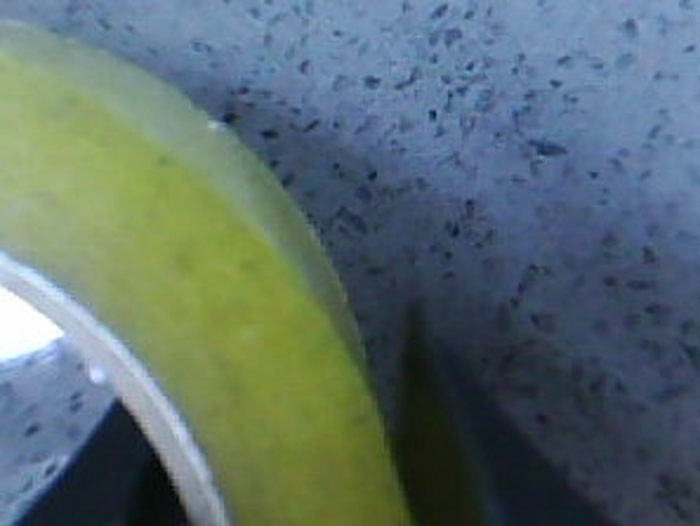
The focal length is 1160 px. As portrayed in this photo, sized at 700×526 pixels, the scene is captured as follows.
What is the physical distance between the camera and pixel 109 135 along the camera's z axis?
0.322ft

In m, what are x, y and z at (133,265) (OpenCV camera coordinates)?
(-0.018, 0.000, 0.097)

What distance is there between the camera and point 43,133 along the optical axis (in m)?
0.10

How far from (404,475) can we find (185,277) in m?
0.03

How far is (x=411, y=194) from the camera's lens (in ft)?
0.64

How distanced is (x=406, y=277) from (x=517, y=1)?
5.0 cm

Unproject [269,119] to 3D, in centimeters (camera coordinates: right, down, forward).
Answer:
(-1.3, -2.4, 19.1)

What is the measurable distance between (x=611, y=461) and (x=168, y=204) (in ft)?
0.40

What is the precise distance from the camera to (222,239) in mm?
101

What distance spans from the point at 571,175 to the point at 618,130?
0.01 metres

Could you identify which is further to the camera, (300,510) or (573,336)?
(573,336)

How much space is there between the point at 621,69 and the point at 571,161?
0.059 feet

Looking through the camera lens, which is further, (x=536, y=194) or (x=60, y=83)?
(x=536, y=194)

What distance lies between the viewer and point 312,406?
4.04 inches

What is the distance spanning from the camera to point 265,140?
0.19 metres

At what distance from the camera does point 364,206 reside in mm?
194

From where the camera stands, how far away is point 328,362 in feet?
0.34

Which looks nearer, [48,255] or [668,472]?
[48,255]

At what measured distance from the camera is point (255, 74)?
0.19 metres

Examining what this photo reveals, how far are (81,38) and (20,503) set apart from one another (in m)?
0.08

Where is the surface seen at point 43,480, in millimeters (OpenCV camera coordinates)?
(-49, 35, 190)
